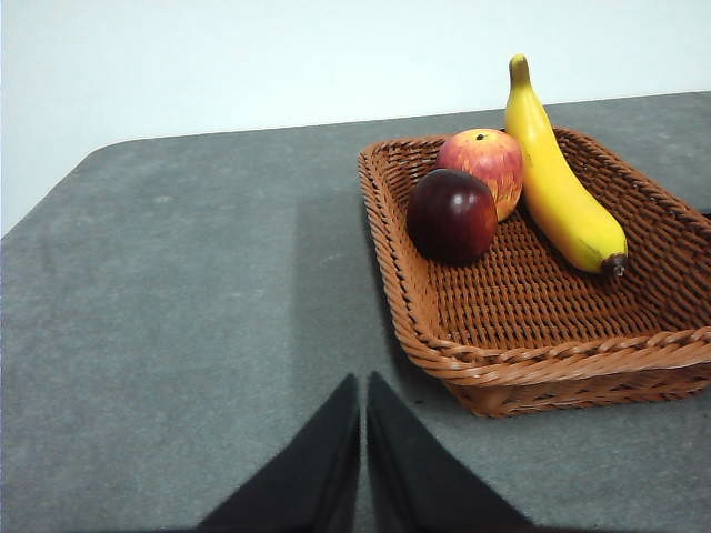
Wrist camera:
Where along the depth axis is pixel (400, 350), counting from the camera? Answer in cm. Close to 30.5 cm.
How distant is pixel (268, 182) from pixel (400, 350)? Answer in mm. Around 297 mm.
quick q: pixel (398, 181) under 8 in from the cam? No.
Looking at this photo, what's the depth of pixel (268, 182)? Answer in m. It's 0.536 m away.
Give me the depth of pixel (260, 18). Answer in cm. About 61.3 cm from the camera.
